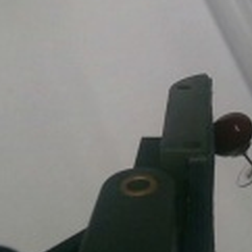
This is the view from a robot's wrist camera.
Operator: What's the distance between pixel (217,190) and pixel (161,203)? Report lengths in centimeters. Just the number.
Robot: 14.0
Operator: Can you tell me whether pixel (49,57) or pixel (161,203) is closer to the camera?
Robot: pixel (161,203)
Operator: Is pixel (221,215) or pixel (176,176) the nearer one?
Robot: pixel (176,176)
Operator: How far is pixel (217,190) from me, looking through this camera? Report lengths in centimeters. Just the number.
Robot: 20.1
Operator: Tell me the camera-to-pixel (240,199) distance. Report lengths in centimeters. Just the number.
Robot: 19.8
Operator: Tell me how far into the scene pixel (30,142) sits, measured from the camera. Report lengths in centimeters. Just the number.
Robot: 21.8
